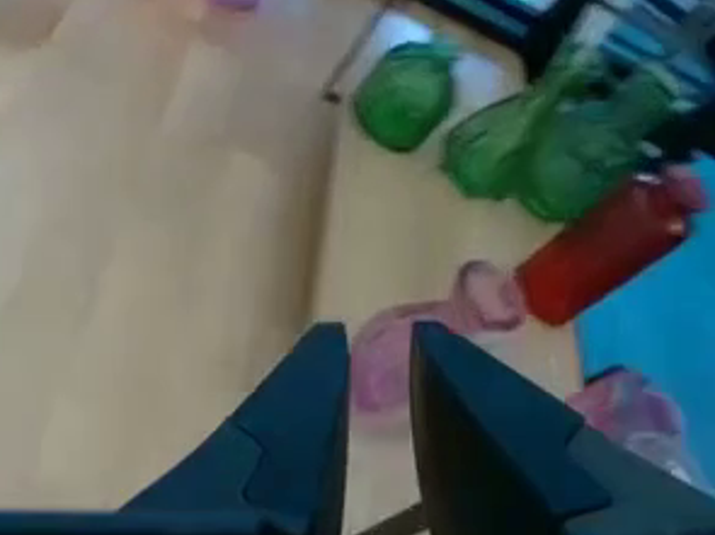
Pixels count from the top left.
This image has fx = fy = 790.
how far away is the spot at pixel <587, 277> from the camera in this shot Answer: The spot at pixel <587, 277> sits about 20.5 in away.
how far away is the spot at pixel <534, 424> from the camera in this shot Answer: The spot at pixel <534, 424> sits about 3.0 in away.
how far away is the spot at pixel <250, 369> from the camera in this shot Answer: The spot at pixel <250, 369> sits about 18.6 in away.
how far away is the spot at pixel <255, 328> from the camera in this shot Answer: The spot at pixel <255, 328> sits about 19.3 in away.
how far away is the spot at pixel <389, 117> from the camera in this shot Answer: The spot at pixel <389, 117> sits about 21.7 in away.
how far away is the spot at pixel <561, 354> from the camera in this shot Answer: The spot at pixel <561, 354> sits about 21.5 in away.
